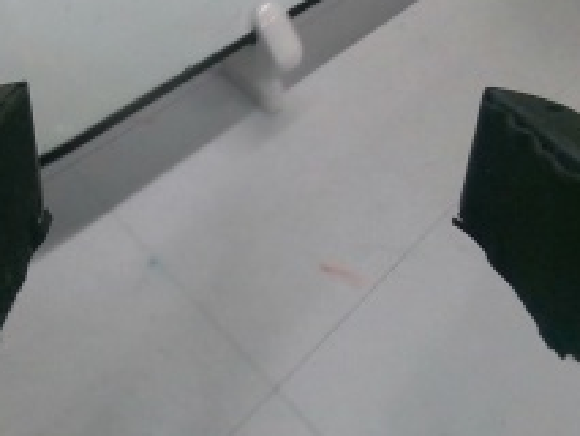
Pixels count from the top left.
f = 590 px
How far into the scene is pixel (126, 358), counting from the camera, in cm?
About 15.6 centimeters.
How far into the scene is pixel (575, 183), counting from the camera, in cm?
About 8.5 centimeters.
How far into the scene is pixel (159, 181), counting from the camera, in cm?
About 18.7 centimeters.
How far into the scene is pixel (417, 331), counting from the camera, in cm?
About 18.5 centimeters.
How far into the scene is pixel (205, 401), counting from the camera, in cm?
About 15.7 centimeters.
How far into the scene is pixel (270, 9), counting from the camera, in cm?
About 18.7 centimeters.
